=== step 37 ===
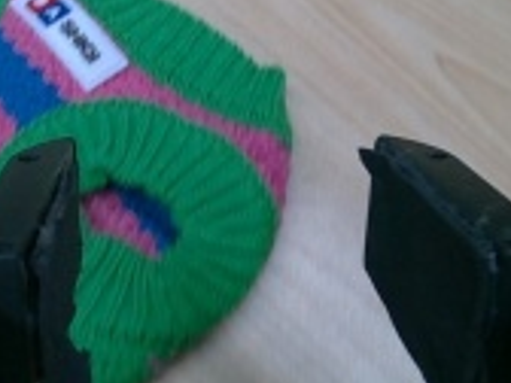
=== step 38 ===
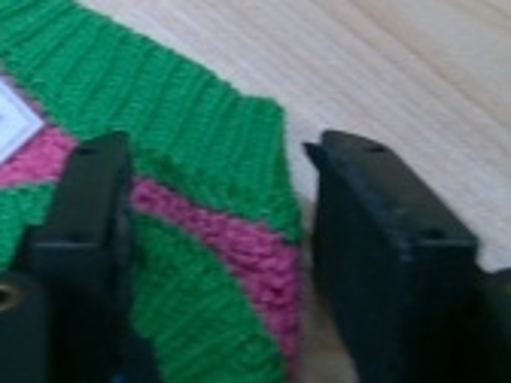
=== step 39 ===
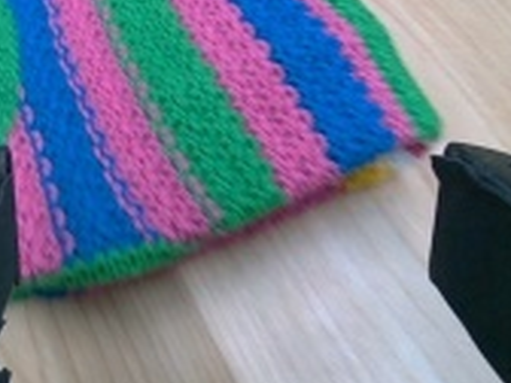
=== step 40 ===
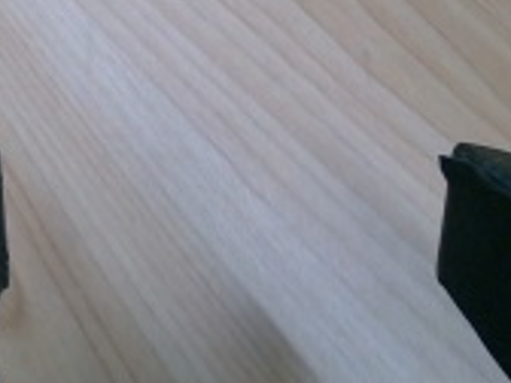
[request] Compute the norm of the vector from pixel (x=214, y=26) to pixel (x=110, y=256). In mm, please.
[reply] 63 mm
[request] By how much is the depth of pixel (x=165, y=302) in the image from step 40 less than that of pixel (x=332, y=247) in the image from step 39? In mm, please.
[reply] 32 mm
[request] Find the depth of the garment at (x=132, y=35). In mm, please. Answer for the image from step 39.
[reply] 151 mm
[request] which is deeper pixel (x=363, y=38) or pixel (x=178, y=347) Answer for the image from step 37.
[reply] Pixel (x=363, y=38)
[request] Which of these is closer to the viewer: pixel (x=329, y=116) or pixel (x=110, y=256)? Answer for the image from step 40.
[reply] Pixel (x=110, y=256)
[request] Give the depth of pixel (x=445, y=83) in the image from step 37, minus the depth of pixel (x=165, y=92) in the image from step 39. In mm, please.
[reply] 47 mm
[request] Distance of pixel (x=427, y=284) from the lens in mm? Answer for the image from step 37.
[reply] 90 mm
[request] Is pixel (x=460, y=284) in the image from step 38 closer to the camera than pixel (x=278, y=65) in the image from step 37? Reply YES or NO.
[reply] YES
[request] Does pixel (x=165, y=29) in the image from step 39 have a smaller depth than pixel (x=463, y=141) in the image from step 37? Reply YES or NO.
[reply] YES
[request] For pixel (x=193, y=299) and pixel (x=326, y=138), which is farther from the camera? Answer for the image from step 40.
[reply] Pixel (x=326, y=138)
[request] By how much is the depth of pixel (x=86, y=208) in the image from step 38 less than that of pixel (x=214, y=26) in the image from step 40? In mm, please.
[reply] 87 mm
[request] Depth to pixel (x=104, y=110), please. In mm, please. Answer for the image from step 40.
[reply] 144 mm
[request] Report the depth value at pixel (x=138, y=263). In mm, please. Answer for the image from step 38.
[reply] 92 mm
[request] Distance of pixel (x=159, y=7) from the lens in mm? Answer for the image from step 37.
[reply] 184 mm
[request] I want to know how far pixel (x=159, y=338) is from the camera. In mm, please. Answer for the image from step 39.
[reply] 146 mm
